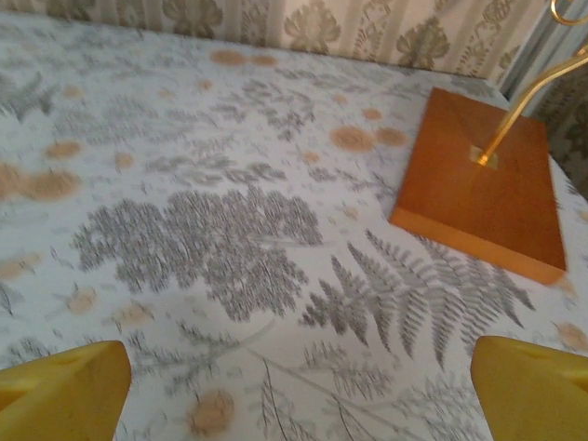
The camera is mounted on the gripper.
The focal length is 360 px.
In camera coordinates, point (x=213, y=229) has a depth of 0.241 m.
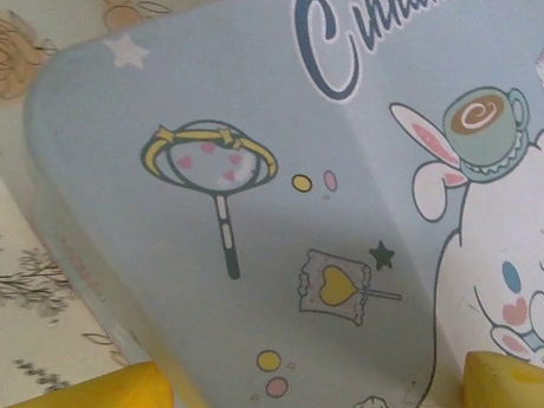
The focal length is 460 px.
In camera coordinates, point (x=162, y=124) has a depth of 0.078 m.
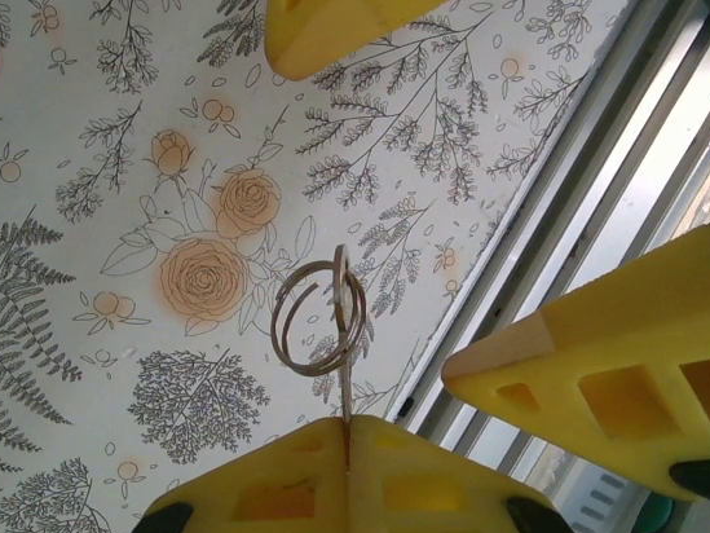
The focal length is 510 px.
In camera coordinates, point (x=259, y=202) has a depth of 0.227 m.
